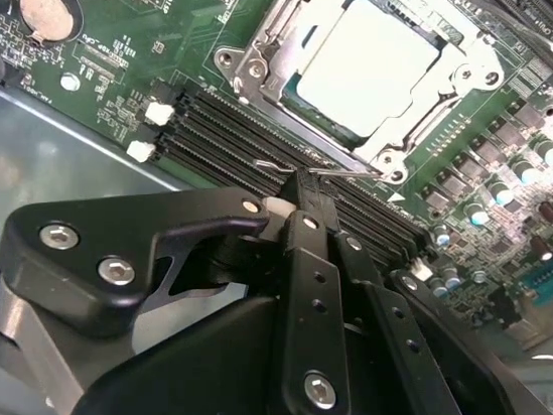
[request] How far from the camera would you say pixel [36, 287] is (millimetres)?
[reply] About 66mm
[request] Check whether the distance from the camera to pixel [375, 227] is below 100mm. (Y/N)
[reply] N
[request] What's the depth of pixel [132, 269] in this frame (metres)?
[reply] About 0.071m
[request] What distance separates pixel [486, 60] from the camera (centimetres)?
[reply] About 15.7cm
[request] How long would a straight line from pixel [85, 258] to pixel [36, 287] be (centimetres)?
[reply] About 0.9cm
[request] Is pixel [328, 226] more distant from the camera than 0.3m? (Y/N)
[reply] N
